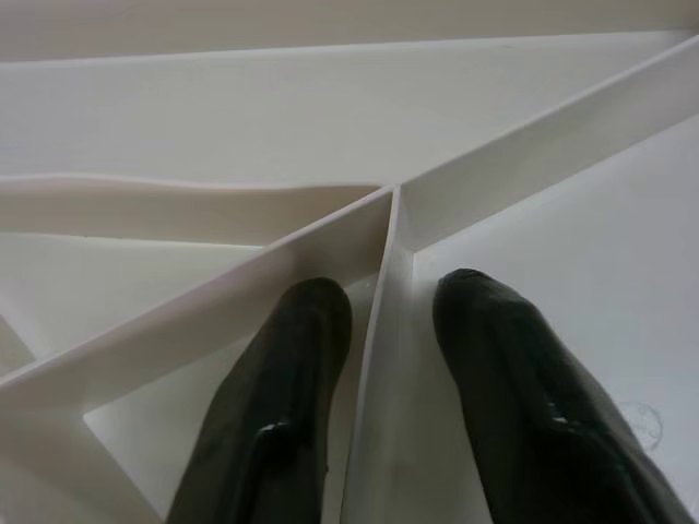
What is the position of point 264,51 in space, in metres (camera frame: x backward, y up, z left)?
(-0.151, 0.073, 0.030)

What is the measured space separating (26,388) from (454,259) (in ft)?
0.349

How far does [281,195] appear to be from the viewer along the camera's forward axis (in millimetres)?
109

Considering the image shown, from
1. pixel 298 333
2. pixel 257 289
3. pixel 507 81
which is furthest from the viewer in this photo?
pixel 507 81

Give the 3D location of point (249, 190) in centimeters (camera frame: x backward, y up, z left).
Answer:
(-11.2, 1.8, 2.6)

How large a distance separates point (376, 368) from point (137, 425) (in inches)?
2.45

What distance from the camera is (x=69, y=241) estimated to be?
13.0cm

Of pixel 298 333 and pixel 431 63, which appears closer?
pixel 298 333

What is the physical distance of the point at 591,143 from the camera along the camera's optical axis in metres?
0.112

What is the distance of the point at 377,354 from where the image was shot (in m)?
0.089

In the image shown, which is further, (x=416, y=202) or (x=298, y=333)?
(x=416, y=202)

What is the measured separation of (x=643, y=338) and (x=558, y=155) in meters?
0.048

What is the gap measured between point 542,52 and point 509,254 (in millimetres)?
65

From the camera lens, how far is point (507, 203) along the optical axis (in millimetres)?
113

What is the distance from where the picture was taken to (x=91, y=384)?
0.337 feet

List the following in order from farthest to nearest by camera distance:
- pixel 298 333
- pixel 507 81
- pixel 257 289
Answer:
pixel 507 81, pixel 257 289, pixel 298 333

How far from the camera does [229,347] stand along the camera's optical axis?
107 millimetres

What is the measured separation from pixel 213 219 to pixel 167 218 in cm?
1.4

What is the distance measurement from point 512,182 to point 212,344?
0.084 m

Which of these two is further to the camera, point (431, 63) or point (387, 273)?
point (431, 63)

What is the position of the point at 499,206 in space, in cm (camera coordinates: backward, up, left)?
(-11.3, 1.4, -3.8)

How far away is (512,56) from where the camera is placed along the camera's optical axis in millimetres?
131

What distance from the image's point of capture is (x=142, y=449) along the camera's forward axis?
4.14 inches
